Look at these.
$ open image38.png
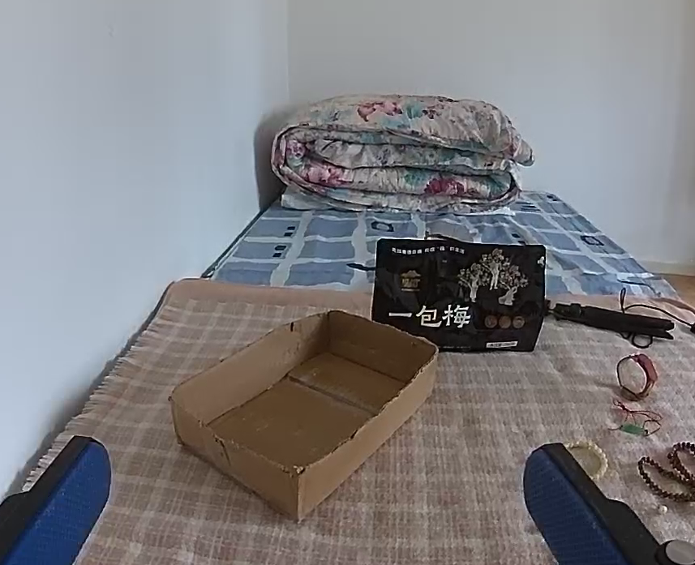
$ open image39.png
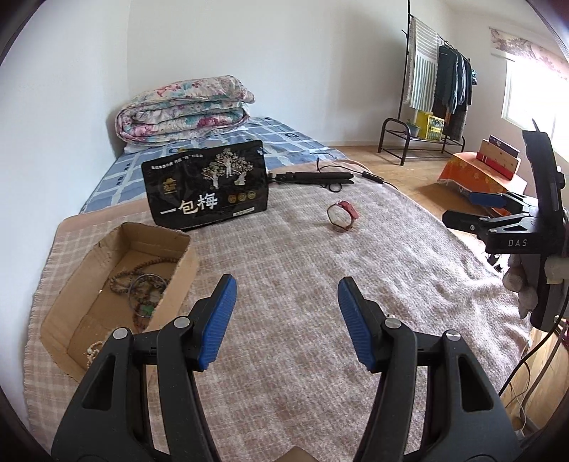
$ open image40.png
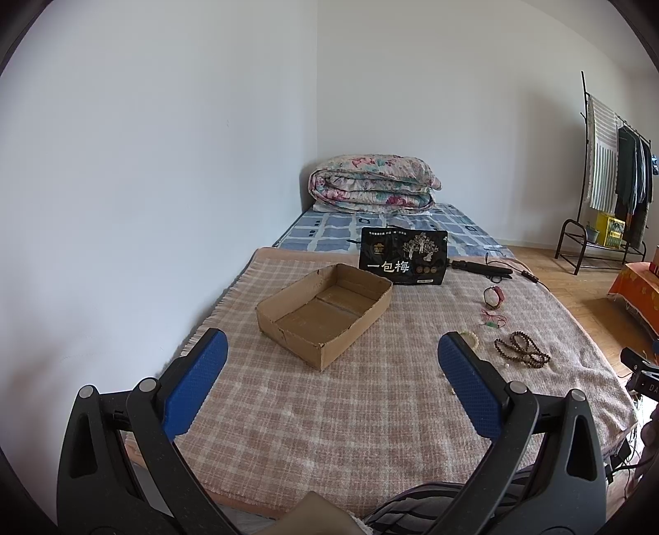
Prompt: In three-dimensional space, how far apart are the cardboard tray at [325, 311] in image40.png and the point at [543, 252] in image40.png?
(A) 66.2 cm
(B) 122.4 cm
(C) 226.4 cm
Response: C

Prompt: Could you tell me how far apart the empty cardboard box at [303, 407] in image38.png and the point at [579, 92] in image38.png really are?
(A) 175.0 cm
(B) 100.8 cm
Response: A

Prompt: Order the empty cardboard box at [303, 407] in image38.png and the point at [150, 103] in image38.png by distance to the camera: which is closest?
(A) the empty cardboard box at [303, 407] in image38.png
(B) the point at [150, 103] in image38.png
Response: A

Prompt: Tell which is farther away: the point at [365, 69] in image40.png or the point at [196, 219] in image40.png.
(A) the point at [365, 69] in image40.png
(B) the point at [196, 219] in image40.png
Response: A

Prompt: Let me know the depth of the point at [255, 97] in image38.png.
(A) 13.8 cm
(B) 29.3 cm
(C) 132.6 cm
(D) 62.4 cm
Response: C

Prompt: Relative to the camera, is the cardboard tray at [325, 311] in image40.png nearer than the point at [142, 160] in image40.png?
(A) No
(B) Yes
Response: A

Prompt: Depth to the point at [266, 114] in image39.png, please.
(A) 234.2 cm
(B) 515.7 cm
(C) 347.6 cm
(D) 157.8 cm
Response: D

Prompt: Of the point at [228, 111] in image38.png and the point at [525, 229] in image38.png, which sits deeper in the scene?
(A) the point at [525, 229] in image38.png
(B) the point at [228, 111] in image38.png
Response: A

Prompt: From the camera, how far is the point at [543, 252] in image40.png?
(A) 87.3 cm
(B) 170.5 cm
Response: B

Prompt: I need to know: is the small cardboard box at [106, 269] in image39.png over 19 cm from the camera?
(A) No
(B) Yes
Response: B

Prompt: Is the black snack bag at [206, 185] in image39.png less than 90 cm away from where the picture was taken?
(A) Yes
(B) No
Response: A

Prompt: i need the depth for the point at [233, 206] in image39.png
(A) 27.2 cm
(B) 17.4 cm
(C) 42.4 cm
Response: C

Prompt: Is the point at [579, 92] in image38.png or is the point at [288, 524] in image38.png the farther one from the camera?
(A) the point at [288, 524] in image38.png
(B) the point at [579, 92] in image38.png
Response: B

